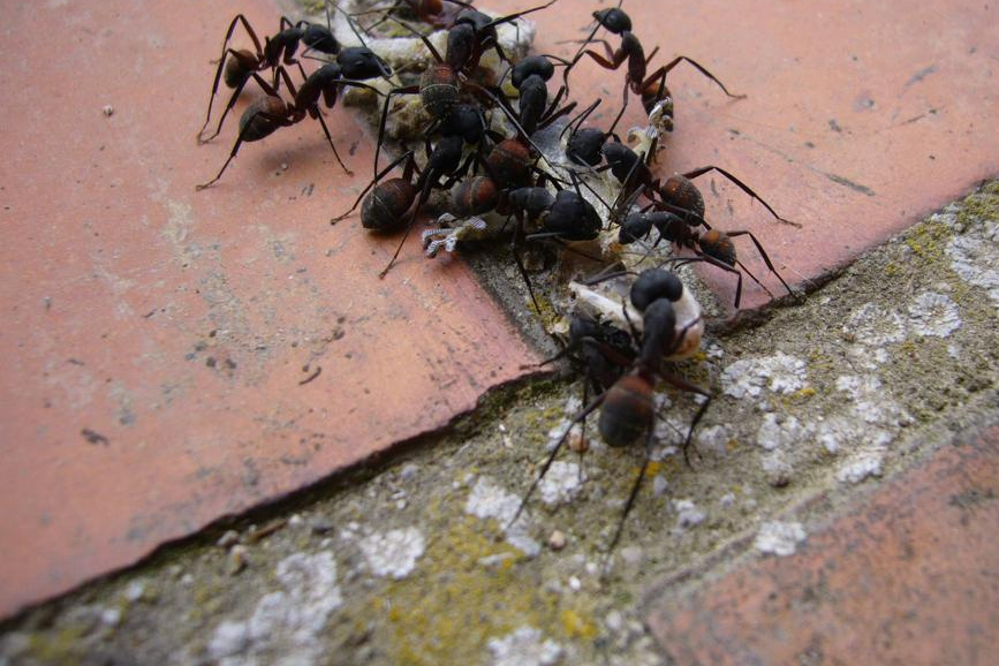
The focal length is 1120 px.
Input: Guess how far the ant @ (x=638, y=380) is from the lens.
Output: 6 cm from the camera.
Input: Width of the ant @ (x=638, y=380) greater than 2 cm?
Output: no
